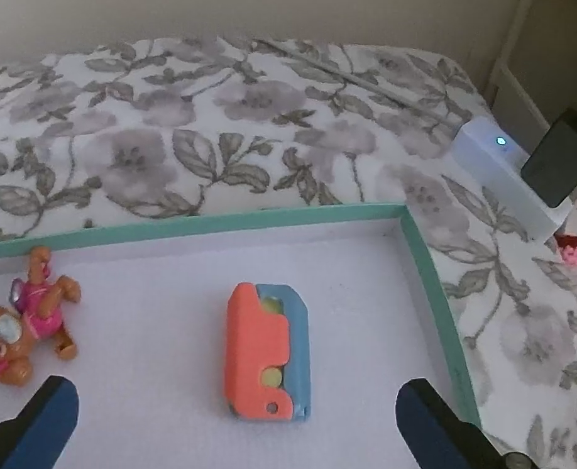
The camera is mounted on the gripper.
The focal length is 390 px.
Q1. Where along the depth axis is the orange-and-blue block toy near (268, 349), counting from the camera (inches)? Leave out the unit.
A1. 7.0

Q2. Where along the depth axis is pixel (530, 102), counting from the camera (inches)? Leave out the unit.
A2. 15.3

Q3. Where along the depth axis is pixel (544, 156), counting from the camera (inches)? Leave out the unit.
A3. 9.4

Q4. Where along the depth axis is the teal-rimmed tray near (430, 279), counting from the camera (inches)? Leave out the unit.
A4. 8.2

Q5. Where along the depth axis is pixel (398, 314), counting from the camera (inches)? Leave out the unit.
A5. 8.6

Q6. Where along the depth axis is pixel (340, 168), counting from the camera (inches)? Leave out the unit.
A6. 10.9

